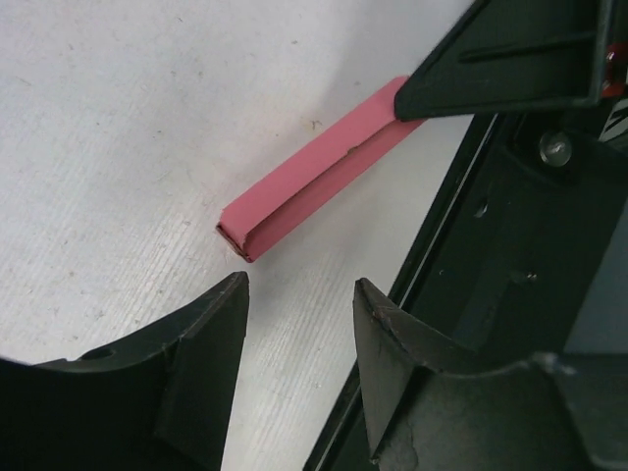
Input: the pink thin-card paper box at [280, 201], width
Output: 29 millimeters
Input: What would a ruler say the pink thin-card paper box at [280, 201] is, lengthwise?
Output: 102 millimeters
